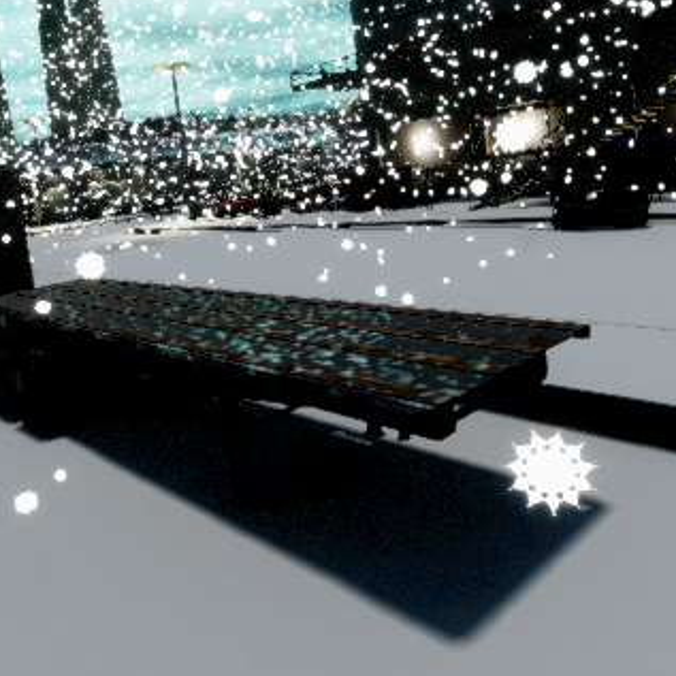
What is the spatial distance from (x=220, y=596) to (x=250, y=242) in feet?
81.0

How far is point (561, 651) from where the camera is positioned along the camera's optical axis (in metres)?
4.69

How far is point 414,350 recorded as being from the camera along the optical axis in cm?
573

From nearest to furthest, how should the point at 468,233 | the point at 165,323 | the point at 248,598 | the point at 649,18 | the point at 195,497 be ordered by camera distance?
the point at 248,598
the point at 195,497
the point at 165,323
the point at 468,233
the point at 649,18

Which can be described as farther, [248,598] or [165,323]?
[165,323]

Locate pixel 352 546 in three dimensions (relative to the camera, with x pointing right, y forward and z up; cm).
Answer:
(12, 611, -169)

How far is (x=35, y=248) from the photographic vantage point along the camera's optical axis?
41614mm

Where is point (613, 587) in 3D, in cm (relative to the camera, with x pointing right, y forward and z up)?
(193, 522, -170)

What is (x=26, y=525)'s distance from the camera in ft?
23.6

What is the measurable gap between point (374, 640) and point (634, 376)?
438 cm

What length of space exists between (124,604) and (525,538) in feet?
10.4

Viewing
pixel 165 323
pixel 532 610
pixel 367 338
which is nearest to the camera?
pixel 532 610

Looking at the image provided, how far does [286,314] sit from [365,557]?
2744mm

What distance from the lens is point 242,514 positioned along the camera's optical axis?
22.6 feet

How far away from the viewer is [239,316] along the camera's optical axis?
25.8 ft

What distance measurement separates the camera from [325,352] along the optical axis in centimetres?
599

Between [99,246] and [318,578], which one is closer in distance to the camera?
[318,578]

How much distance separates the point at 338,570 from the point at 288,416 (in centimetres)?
356

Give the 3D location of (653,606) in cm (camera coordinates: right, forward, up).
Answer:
(211, 498, -174)

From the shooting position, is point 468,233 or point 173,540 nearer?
point 173,540

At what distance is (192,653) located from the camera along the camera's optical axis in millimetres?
4883

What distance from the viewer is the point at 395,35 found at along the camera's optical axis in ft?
126

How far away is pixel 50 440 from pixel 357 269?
10.7 metres
